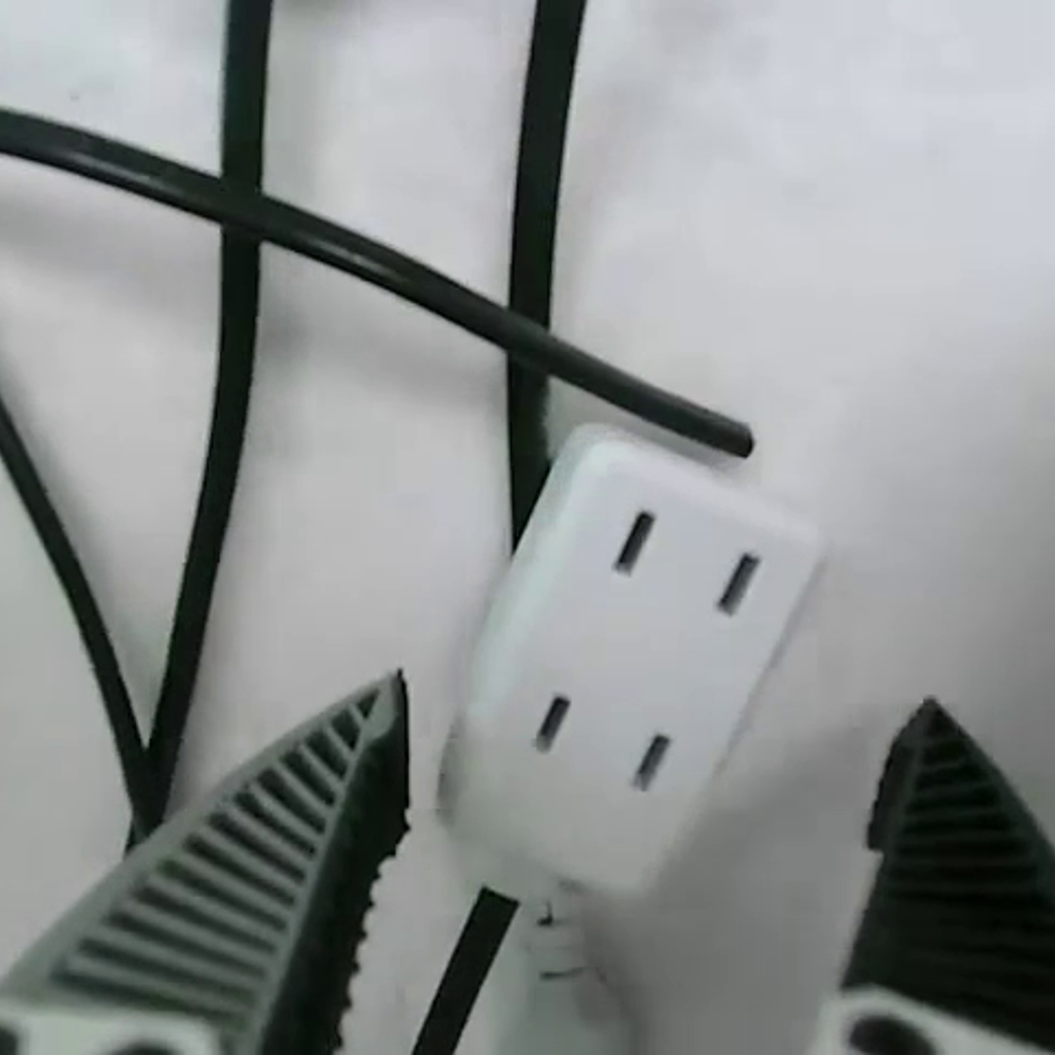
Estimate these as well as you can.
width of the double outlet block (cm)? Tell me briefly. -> Roughly 3.4cm.
